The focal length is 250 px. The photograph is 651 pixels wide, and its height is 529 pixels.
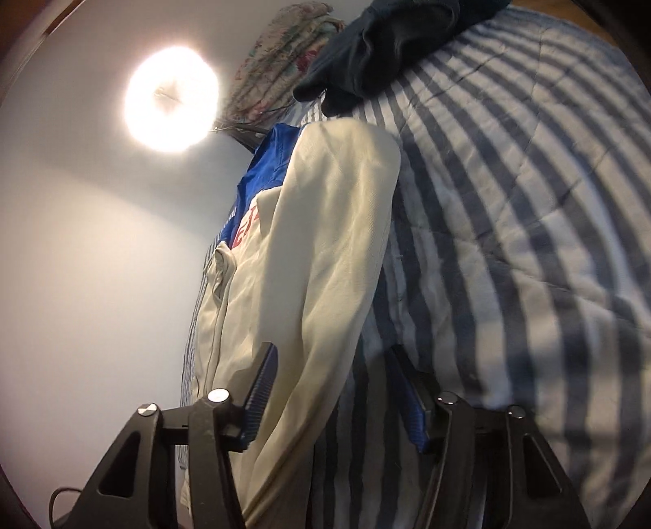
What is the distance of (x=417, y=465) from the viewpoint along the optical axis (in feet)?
0.260

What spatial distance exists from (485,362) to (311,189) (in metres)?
0.140

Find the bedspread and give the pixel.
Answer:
[509, 204]

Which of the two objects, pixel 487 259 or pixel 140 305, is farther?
pixel 140 305

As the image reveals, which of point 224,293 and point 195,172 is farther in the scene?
point 195,172

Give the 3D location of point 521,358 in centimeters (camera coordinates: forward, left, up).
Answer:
(6.3, -6.7, -2.7)

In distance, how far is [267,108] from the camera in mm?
901

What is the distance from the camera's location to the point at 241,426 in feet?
0.207

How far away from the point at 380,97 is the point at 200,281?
75.5cm

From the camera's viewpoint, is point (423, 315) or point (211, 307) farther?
point (211, 307)

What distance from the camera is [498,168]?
0.087 metres

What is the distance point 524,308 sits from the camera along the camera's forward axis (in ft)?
0.222

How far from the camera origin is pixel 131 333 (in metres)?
0.563

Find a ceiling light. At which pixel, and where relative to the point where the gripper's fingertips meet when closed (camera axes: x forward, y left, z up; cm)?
[171,100], offset (30.6, 40.3, 50.7)

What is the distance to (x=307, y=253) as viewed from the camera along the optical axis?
14.7cm

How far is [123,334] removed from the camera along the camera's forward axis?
21.45 inches

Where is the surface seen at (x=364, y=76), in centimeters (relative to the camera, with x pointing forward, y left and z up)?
(20.3, -4.3, 22.1)

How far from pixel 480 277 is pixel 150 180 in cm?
106.0

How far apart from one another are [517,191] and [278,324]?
13.9 cm
